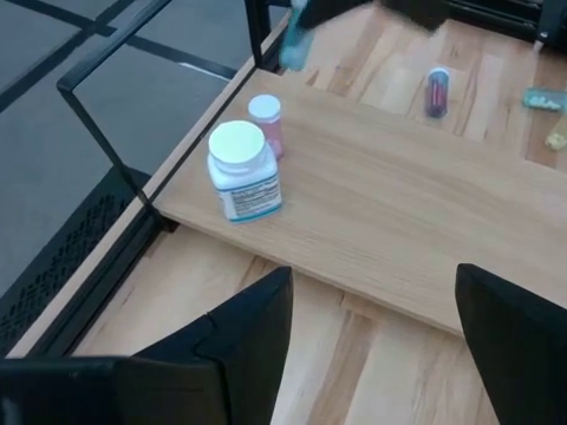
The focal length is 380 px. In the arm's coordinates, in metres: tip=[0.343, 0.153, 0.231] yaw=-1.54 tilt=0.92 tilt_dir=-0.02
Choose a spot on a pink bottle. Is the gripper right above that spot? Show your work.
Pink bottle: at (266, 104)
Going straight down, the gripper lands at: (334, 396)
Error right in the picture ≈ -0.063 m
Error up in the picture ≈ 0.206 m
Picture right, in the arm's axes = (cos(yaw), sin(yaw)) = (cos(-1.54), sin(-1.54)) = (0.031, -1.000)
Picture up, in the arm's axes = (-sin(yaw), cos(yaw)) = (1.000, 0.031)
Move = error right * picture right + error up * picture up = -0.063 * (0.031, -1.000) + 0.206 * (1.000, 0.031) = (0.204, 0.069) m
New position = tip + move = (0.343, 0.153) + (0.204, 0.069) = (0.547, 0.222) m
Length of the move = sqrt(0.204^2 + 0.069^2) = 0.215 m
Lined up (within 0.02 m)? 0.215 >= 0.02, so no
